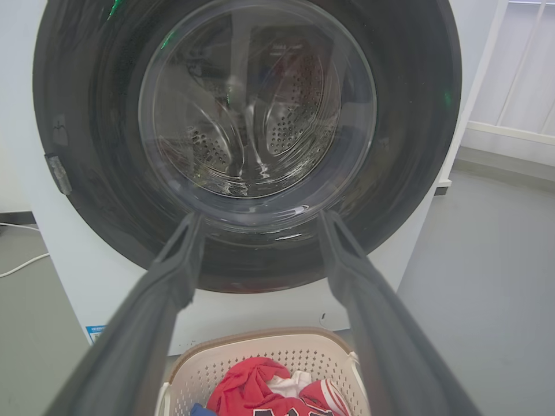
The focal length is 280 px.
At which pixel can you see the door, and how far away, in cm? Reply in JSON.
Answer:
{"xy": [253, 116], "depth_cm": 39.8}

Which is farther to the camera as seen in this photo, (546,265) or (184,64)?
(546,265)

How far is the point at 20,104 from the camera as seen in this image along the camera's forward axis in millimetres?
294

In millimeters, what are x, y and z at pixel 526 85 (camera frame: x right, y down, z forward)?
(1338, -661, 1472)

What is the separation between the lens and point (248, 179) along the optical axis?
45.3 centimetres

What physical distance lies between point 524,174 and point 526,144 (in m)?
0.227

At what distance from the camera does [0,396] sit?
1.666 feet

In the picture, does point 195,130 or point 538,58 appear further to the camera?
point 538,58

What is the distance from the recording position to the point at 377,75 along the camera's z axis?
33.5 cm

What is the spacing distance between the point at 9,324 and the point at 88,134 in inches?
25.41

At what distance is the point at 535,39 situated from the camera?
4.479ft

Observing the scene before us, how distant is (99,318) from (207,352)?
19.4 cm

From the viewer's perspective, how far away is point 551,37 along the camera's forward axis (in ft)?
4.372

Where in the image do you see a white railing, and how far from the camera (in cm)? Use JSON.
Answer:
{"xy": [542, 138], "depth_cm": 153.3}

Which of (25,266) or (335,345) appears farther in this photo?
(25,266)

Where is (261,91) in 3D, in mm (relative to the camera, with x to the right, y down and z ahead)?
(-22, -157, 377)

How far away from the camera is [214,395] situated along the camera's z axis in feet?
1.573

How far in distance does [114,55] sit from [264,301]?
440 mm

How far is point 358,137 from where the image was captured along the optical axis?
399mm
